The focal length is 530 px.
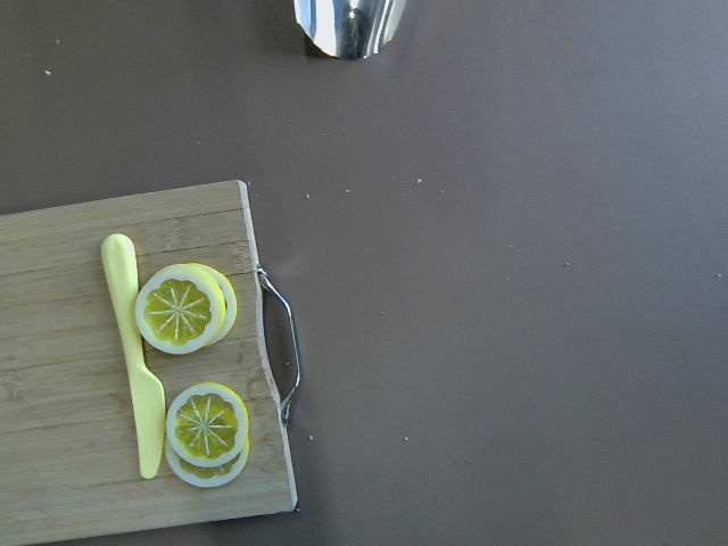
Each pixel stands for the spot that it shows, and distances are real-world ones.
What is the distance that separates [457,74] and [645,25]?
0.136m

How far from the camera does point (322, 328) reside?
1.265 feet

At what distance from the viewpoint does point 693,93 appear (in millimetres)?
371

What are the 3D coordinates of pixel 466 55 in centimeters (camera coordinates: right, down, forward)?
(7.2, -15.3, 37.2)

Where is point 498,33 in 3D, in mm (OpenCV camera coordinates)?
(94, -168, 371)

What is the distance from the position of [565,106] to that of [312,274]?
217mm

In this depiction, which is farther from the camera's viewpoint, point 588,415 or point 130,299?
point 588,415

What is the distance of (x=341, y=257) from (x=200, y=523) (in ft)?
0.743

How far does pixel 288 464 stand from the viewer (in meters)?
0.381

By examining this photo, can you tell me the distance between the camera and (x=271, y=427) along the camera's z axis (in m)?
0.376

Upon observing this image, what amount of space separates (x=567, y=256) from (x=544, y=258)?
16 millimetres

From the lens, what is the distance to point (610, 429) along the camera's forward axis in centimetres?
38.6

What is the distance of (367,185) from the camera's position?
37.9 centimetres

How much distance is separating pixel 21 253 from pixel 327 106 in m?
0.239

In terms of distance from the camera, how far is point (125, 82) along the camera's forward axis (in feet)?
1.240

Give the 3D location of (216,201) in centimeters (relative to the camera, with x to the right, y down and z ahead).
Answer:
(-10.3, -4.8, 36.5)

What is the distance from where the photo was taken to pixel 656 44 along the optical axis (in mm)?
370

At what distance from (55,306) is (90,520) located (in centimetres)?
15.8

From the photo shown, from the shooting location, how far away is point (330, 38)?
36.0 cm

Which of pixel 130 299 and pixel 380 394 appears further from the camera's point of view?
pixel 380 394
